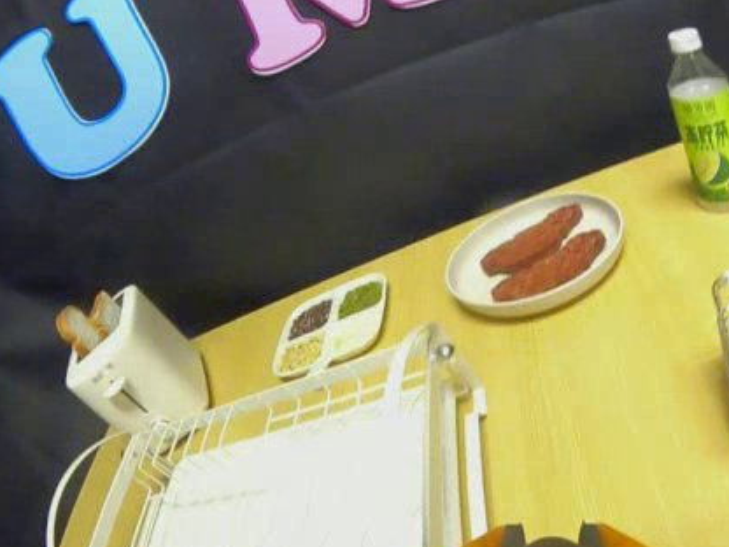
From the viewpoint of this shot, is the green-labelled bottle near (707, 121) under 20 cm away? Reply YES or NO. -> NO.
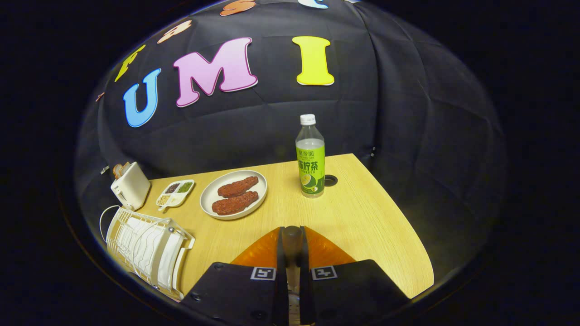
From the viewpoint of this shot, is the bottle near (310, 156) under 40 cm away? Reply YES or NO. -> YES.
